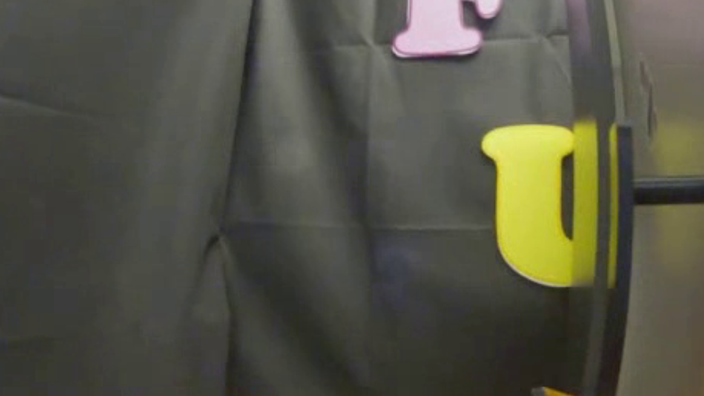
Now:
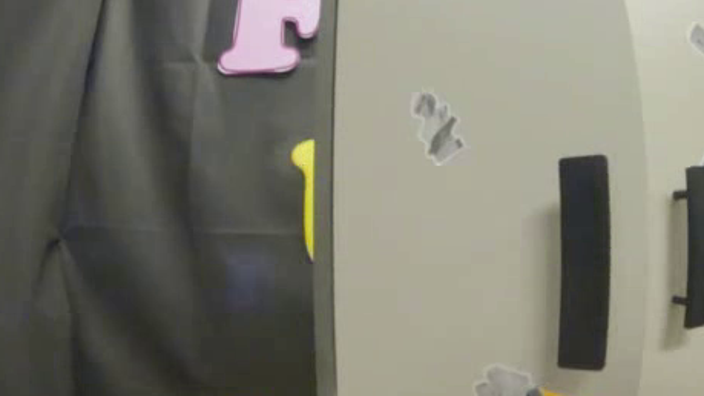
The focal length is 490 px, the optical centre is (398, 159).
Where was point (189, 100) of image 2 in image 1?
[362, 86]
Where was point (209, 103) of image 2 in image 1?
[385, 89]
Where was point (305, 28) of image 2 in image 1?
[486, 8]
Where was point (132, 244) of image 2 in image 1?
[303, 241]
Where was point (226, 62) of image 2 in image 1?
[401, 44]
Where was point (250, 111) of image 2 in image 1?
[431, 96]
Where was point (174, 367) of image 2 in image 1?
[345, 378]
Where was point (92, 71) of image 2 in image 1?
[251, 57]
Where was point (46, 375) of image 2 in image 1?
[197, 380]
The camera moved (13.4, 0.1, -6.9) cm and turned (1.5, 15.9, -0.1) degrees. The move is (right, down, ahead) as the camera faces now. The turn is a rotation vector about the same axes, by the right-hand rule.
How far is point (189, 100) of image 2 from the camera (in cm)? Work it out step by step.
In image 1: (362, 86)
Lens distortion: too large to triangulate
Depth by eye ≈ 112.5 cm
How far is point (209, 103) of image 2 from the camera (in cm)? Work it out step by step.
In image 1: (385, 89)
Lens distortion: too large to triangulate
Depth by eye ≈ 112.9 cm
